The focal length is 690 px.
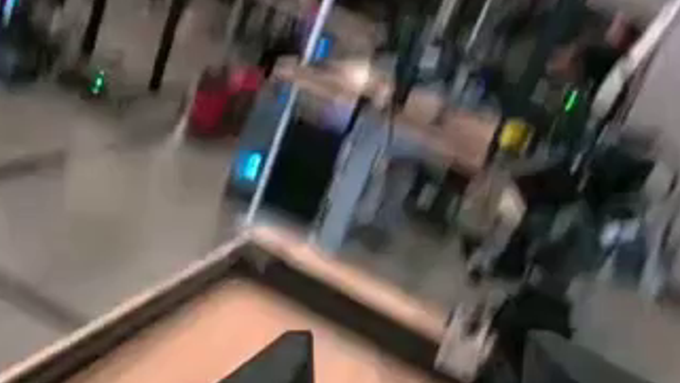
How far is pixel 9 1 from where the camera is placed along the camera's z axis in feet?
12.203

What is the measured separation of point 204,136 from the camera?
4056mm

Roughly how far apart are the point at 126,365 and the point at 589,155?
1.637 feet

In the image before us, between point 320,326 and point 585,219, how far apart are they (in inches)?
14.29

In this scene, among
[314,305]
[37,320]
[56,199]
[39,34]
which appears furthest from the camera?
[39,34]

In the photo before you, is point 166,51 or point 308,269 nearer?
point 308,269

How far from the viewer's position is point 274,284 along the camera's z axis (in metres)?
0.898

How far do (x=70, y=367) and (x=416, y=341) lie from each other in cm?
45.8

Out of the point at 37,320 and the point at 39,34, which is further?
the point at 39,34

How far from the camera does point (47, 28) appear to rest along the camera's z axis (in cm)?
403.8

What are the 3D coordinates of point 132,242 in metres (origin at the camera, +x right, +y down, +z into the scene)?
(-0.800, 0.199, 2.645)

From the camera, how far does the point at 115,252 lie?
2.532 meters

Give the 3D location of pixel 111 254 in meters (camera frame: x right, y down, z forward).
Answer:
(-0.836, 0.235, 2.503)

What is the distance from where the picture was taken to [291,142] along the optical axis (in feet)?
10.498

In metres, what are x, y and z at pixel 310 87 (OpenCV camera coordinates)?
(-0.101, -0.352, 2.391)

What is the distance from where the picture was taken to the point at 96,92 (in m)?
3.980

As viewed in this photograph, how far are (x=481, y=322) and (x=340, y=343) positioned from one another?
209 millimetres

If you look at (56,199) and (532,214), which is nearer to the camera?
(532,214)

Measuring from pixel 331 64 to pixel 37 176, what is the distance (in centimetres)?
130.5

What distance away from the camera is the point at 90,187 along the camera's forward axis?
294.2 centimetres

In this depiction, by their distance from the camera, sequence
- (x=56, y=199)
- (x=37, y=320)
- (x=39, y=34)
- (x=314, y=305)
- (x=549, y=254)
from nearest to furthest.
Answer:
(x=549, y=254) → (x=314, y=305) → (x=37, y=320) → (x=56, y=199) → (x=39, y=34)

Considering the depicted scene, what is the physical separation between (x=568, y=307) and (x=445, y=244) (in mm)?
3040

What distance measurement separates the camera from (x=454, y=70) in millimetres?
2425
